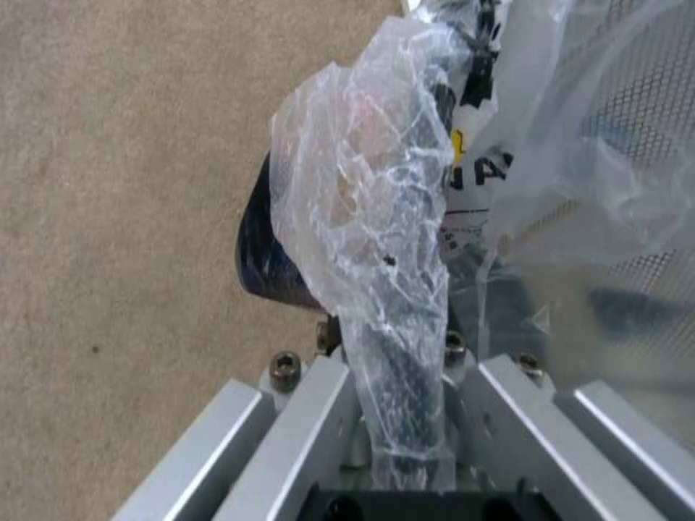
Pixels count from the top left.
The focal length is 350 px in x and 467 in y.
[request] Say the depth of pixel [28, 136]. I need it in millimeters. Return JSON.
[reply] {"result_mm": 440}
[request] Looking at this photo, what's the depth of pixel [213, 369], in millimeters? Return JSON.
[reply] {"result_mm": 419}
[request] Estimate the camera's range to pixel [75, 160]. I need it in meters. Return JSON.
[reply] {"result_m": 0.438}
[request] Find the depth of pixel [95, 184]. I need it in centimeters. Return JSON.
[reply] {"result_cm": 43.4}
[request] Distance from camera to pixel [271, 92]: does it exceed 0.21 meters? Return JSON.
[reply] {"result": true}
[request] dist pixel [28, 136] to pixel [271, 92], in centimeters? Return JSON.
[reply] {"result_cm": 30.7}
